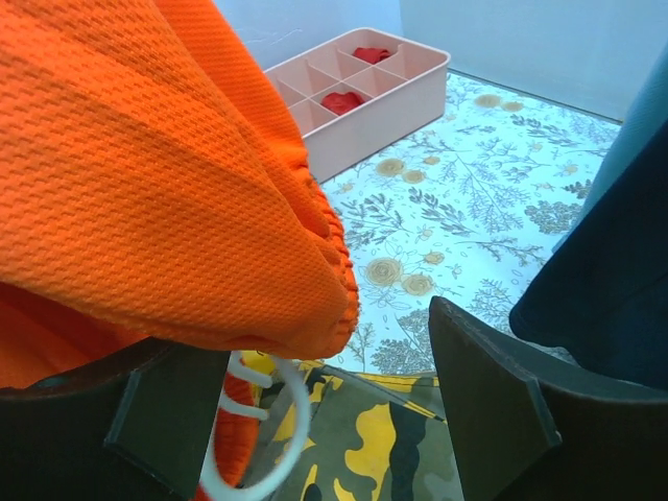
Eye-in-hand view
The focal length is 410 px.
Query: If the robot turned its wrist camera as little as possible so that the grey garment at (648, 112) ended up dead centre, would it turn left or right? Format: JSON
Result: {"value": "right"}
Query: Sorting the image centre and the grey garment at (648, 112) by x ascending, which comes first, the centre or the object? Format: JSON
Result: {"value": "the centre"}
